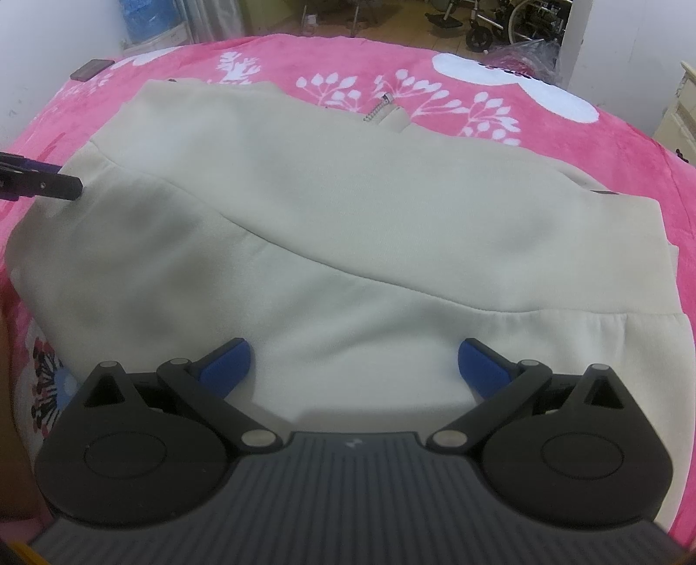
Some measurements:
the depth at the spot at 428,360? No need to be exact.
0.14 m.
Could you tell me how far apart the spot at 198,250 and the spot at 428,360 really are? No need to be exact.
0.13 m.
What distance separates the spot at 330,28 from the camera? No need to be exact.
1.60 m.
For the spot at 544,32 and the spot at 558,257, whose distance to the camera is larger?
The spot at 544,32.
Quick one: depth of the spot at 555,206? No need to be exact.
0.16 m.
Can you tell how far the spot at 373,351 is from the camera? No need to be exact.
0.14 m.
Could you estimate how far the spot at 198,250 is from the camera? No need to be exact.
0.16 m.
